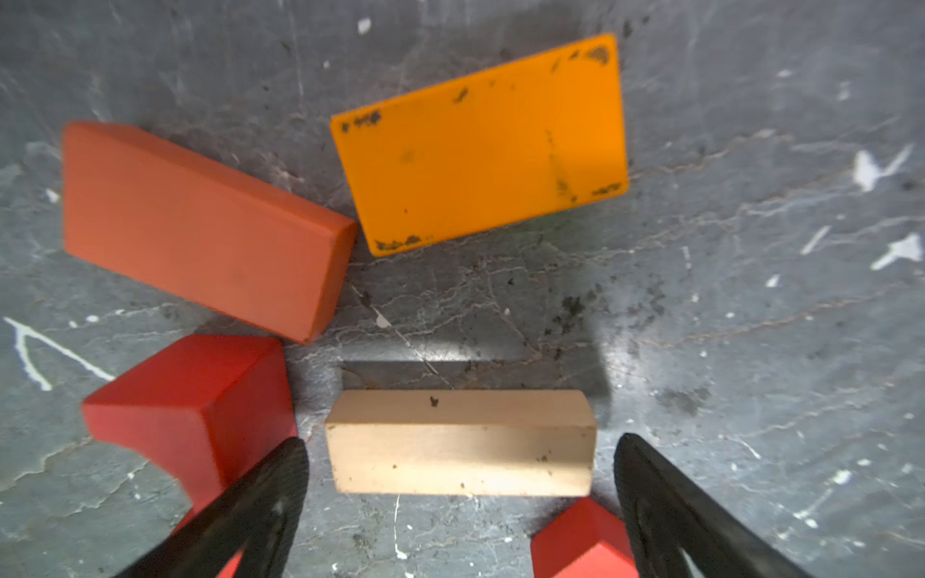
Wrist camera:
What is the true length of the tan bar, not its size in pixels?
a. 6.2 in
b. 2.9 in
b
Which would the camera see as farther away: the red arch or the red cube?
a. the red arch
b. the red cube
b
